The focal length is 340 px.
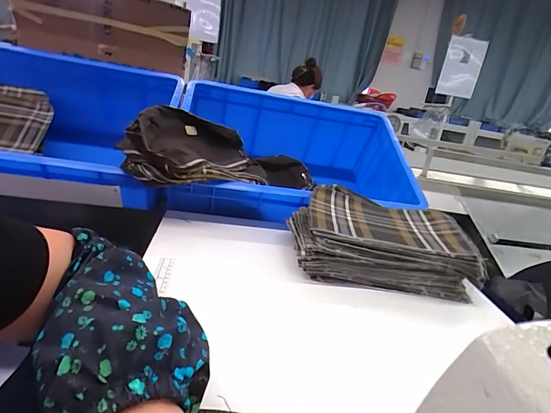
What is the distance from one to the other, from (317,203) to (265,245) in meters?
0.114

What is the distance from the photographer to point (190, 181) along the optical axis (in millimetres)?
581

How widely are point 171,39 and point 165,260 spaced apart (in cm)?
66.1

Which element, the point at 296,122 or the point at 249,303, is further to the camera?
the point at 296,122

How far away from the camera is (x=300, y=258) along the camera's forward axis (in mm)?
513

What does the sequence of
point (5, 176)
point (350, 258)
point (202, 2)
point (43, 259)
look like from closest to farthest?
point (43, 259) → point (350, 258) → point (5, 176) → point (202, 2)

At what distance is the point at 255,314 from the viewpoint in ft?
1.694

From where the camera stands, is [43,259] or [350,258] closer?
[43,259]

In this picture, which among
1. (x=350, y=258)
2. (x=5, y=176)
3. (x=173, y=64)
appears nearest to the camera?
(x=350, y=258)

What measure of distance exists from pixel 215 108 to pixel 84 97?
0.308 metres

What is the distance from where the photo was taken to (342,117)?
90.4 cm

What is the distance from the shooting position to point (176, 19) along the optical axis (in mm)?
839

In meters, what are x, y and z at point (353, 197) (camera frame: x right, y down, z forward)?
(0.147, -0.017, 0.640)

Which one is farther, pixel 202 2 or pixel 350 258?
pixel 202 2

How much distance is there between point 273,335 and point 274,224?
22.9 cm

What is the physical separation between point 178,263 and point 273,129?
503mm

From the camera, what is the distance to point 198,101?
2.793 ft

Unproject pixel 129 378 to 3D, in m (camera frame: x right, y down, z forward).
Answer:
(-0.087, 0.103, 0.203)

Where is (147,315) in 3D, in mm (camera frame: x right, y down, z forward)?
(-91, 78, 243)

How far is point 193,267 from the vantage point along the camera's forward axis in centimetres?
54.0

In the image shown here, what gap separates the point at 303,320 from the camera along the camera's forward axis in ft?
1.626

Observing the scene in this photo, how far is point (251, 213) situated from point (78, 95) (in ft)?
1.723

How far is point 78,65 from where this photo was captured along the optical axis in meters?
0.788
